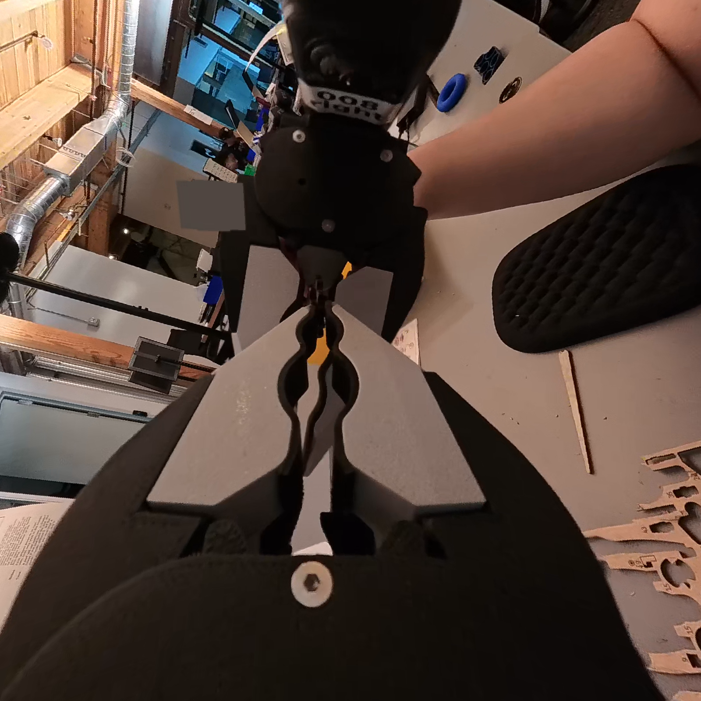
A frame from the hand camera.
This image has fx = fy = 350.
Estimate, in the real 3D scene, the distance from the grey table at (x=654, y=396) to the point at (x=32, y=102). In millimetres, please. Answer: 6122 millimetres
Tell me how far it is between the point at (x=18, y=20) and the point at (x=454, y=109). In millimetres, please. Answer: 5478 millimetres
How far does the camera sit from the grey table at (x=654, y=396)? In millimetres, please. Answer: 273 millimetres
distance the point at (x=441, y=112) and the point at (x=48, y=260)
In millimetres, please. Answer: 5371 millimetres
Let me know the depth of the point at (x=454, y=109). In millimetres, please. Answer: 666 millimetres
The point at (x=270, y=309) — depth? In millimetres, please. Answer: 155 millimetres
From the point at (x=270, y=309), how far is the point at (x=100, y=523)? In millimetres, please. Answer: 107 millimetres
